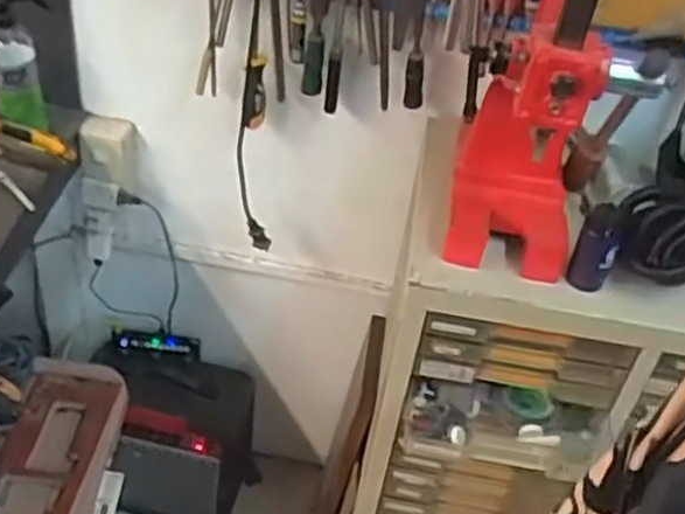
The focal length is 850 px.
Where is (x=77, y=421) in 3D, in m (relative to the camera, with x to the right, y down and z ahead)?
(-0.418, 0.258, 1.336)

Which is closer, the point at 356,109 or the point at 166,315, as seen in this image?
the point at 356,109

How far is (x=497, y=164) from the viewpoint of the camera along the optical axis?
100.3 cm

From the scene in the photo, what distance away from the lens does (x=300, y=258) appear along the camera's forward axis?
1425 mm

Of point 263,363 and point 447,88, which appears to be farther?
point 263,363

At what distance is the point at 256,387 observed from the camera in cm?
165.5

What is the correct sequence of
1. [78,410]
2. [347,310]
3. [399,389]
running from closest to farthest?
[399,389]
[78,410]
[347,310]

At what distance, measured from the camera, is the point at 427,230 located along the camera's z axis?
1263 millimetres

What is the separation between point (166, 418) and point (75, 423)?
0.187 metres

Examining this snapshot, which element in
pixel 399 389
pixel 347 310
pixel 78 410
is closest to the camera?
pixel 399 389

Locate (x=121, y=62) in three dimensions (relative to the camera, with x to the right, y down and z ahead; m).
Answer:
(-0.314, -0.276, 1.187)

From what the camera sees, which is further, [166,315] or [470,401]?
[166,315]

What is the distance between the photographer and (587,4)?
855mm

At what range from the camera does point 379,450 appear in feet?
3.751

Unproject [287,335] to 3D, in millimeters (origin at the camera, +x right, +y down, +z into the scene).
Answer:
(-101, 144, 1564)

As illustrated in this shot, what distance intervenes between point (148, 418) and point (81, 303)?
25.0 cm

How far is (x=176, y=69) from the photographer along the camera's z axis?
1.167 meters

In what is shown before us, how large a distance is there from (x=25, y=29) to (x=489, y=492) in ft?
2.929

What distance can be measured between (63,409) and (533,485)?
2.354 ft

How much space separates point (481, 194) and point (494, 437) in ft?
0.914

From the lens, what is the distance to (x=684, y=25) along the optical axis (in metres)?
1.033

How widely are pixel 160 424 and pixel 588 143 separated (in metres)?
0.874

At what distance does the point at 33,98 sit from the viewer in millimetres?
1196
